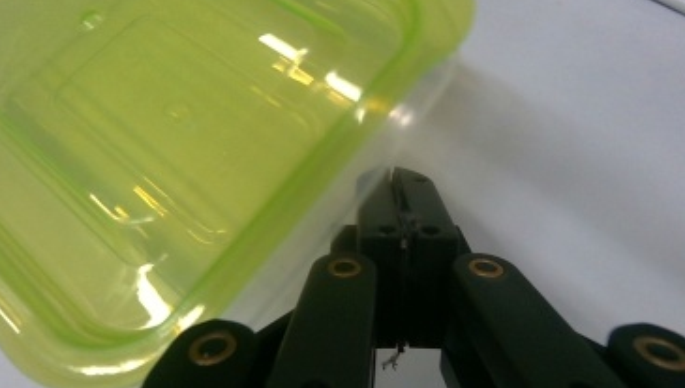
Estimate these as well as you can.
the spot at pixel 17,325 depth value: 4.0 inches
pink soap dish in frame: nope
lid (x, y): 169,130
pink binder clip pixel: not in view
